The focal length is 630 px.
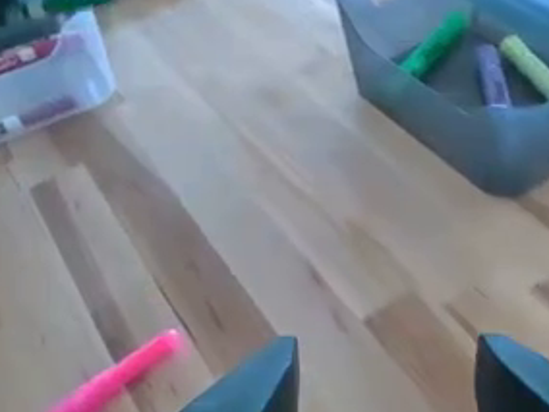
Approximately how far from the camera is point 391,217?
1.352ft

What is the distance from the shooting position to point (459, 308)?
0.355 metres

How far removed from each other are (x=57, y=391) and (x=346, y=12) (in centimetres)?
31.1

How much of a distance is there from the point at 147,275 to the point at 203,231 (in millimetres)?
48

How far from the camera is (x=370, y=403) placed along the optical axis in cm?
32.6

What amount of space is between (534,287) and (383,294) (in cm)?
8.9

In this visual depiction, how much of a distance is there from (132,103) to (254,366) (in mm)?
482

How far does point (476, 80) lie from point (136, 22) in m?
0.333

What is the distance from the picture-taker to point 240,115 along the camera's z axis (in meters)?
0.512

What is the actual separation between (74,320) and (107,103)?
8.59 inches

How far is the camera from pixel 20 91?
20.27 inches

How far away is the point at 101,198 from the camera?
47.3cm

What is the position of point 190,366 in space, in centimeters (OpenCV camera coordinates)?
(-4.7, 9.3, 36.2)

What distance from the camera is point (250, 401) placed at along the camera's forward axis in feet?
0.253

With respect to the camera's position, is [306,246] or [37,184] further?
[37,184]

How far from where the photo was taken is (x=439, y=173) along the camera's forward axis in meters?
0.432

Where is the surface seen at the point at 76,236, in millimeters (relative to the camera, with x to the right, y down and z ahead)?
(-135, 22, 449)

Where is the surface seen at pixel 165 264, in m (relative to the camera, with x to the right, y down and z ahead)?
(-0.070, 0.039, 0.418)

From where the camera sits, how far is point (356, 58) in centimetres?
47.4

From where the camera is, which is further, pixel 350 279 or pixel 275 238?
pixel 275 238

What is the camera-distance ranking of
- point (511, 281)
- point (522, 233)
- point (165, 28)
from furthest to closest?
point (165, 28), point (522, 233), point (511, 281)

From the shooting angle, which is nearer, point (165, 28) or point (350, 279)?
point (350, 279)

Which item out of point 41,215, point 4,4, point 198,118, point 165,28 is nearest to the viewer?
point 4,4
